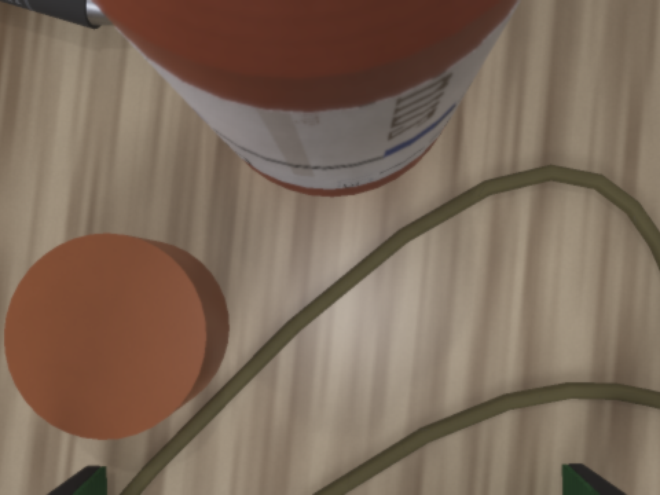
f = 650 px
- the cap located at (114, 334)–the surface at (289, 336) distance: 4.1 centimeters.
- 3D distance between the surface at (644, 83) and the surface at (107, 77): 13.3 centimeters.
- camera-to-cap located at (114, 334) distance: 13.7 centimeters.
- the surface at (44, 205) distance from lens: 16.5 centimeters.
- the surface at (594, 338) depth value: 15.8 centimeters.
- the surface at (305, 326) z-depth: 16.1 centimeters.
